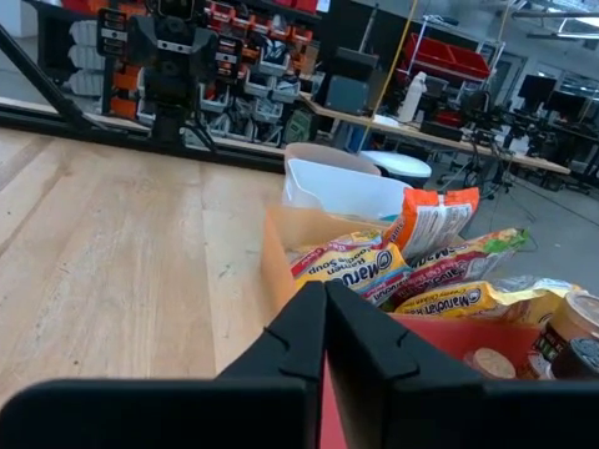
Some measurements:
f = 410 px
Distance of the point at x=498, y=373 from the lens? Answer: It's roughly 289 mm from the lens.
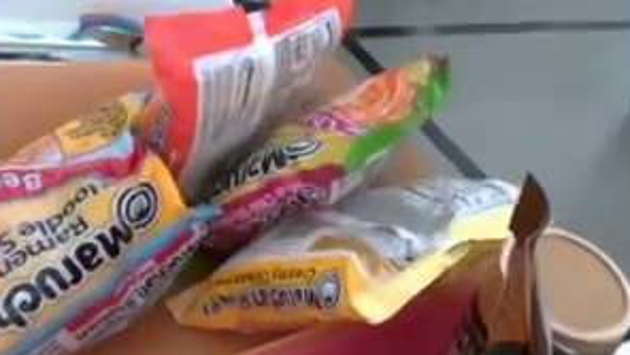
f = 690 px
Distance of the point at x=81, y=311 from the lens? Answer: It's roughly 285 mm from the lens.
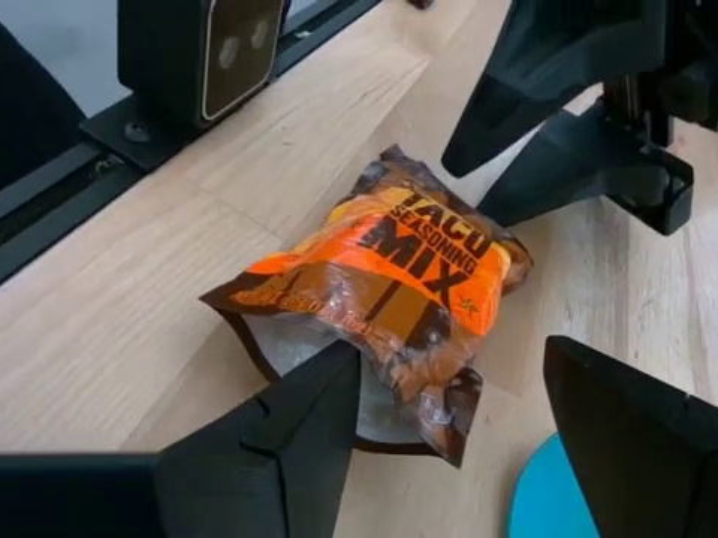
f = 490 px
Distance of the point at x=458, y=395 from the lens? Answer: It's roughly 116 mm from the lens.
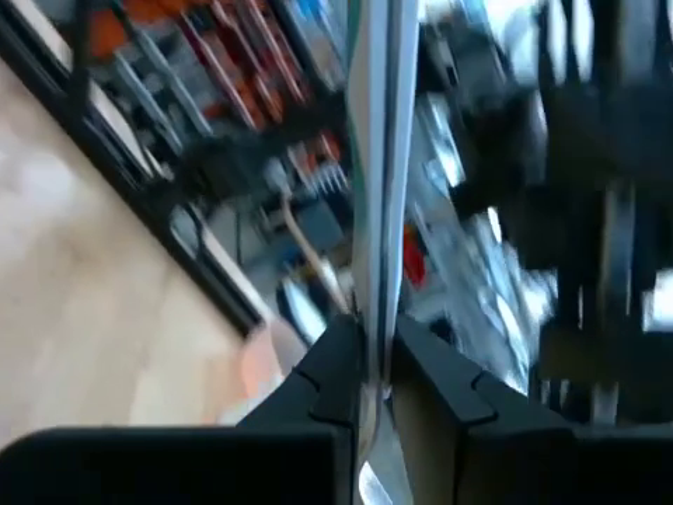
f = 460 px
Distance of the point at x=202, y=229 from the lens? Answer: It's roughly 634 mm from the lens.
